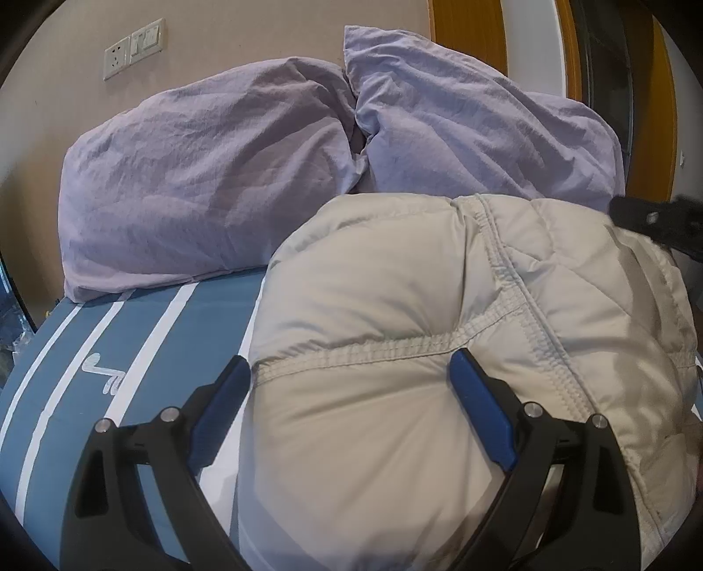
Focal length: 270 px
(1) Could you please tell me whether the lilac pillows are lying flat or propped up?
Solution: The lilac pillows are propped up.
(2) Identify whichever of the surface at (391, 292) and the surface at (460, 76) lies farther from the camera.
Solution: Of the two, the surface at (391, 292) and the surface at (460, 76), the farther is the surface at (460, 76).
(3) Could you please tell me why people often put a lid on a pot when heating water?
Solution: A lid keeps heat in, so the water boils sooner.
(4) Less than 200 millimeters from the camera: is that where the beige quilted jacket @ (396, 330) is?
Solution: Yes
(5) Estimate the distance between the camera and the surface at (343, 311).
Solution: The surface at (343, 311) has a depth from the camera of 117 millimeters.
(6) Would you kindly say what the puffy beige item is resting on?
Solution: A bed with a blue and white striped cover
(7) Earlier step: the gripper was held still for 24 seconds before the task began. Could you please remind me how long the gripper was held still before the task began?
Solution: The gripper was held still for 24 seconds.
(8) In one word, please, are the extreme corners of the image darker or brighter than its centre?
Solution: Darker
